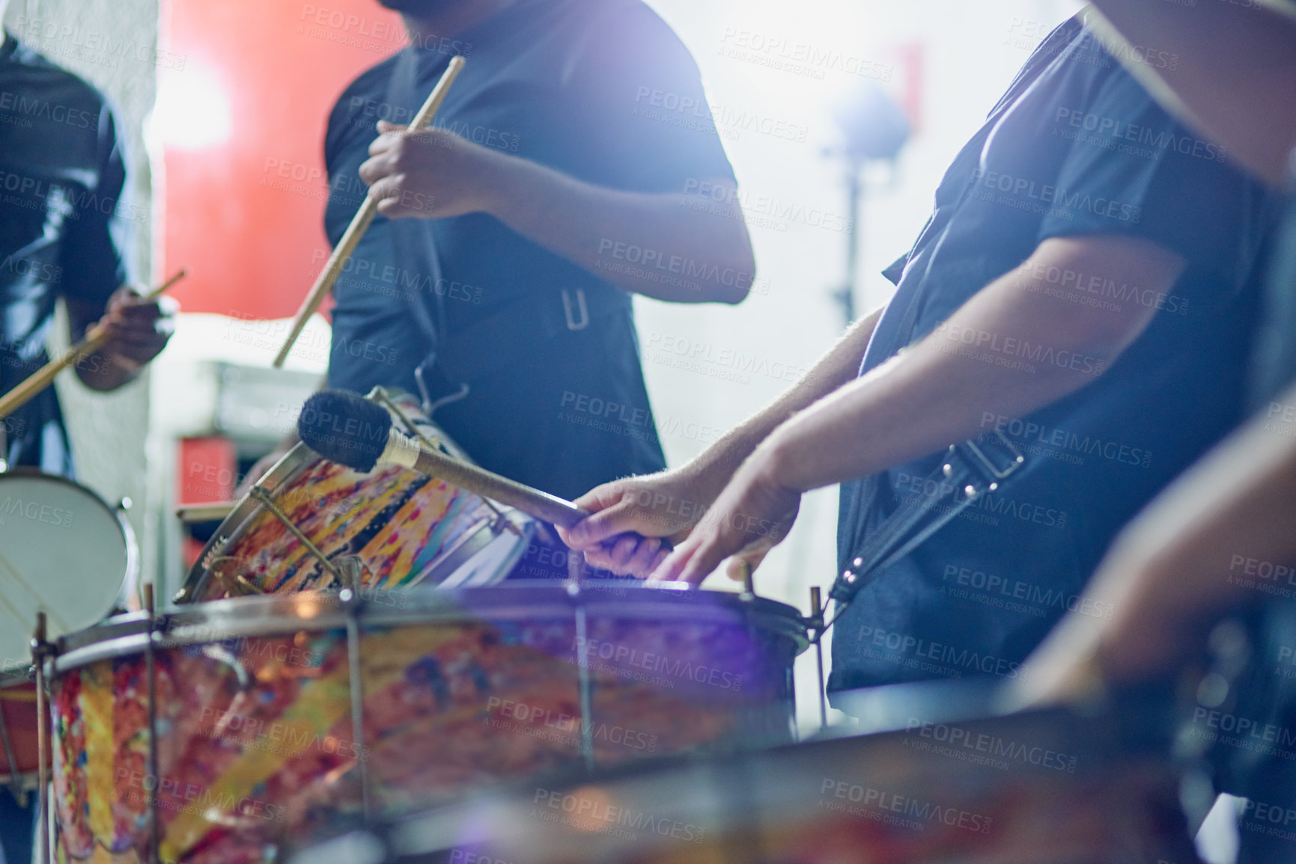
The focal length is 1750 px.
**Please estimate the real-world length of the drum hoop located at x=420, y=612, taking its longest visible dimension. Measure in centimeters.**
Roughly 49.1 cm

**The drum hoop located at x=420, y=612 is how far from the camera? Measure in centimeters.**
Roughly 115.7 cm

